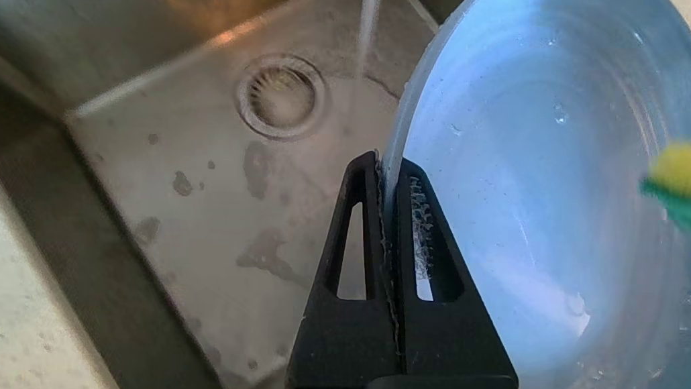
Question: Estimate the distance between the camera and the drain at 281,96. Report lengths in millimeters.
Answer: around 547mm

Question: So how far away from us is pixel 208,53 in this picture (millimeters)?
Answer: around 545mm

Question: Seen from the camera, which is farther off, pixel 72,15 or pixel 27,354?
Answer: pixel 72,15

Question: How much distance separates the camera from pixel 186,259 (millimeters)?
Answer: around 485mm

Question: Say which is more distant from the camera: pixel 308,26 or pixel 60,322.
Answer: pixel 308,26

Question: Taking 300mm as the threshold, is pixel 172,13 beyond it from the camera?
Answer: yes

